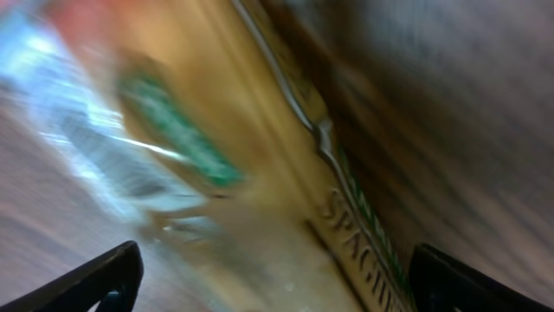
I want to know how far pixel (455,191) is from the camera. (Unit: millimetres) Reply in plain English.
From the viewpoint of this photo, pixel (455,191) is 105 millimeters away.
What's the depth of pixel (262,53) in this frame, in millimetres? Reply in plain English.
In this image, the depth of pixel (262,53) is roughly 61 millimeters.
Camera distance of pixel (368,126), in millimetres? Reply in plain English.
Seen from the camera, pixel (368,126) lies at a depth of 101 millimeters.
What's the camera depth reading for pixel (148,106), in millimetres? Reply in plain English.
Pixel (148,106) lies at roughly 53 millimeters from the camera.
Taking depth into account, what's the distance between pixel (318,60) and pixel (368,126), in millimetres? Reply in plain English.
Going straight from pixel (318,60) to pixel (368,126) covers 30 millimeters.
